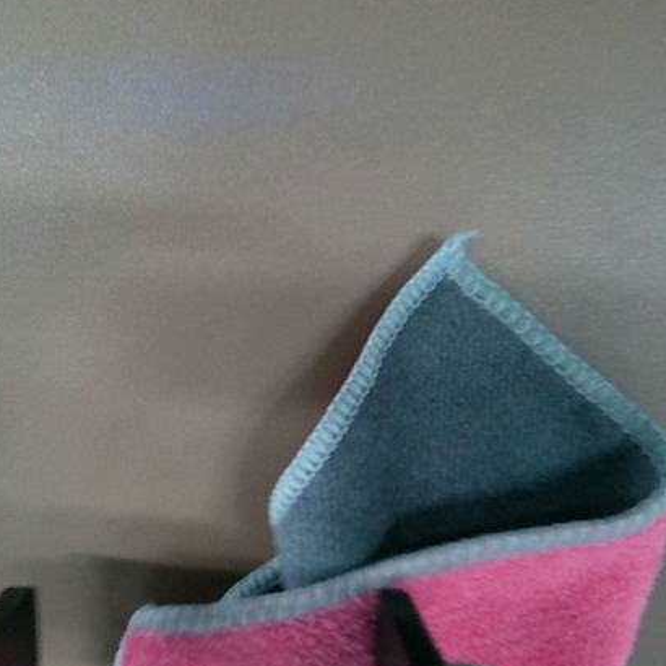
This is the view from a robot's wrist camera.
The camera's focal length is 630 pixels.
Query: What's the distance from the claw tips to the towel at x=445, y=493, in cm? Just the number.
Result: 6.8
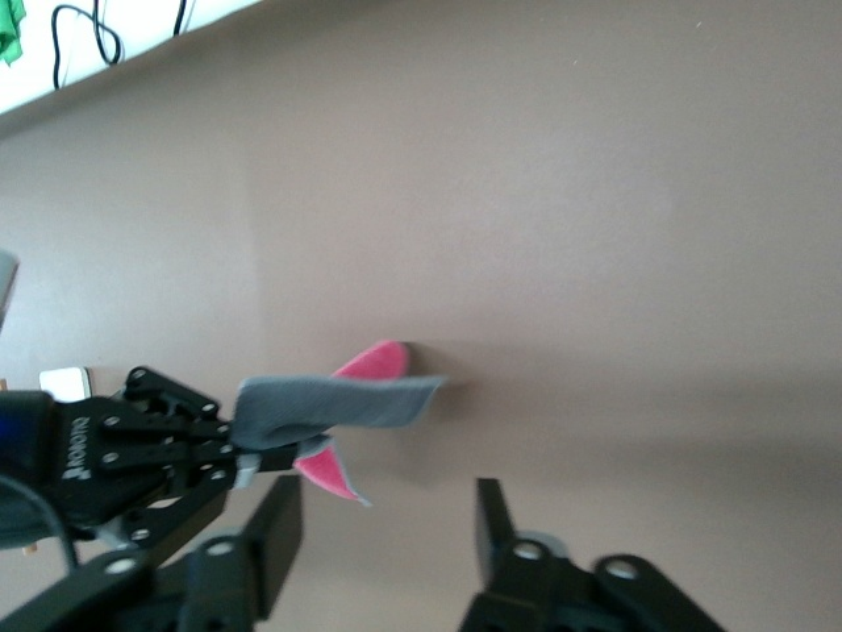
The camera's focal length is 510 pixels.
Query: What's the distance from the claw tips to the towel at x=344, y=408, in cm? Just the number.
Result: 14.1
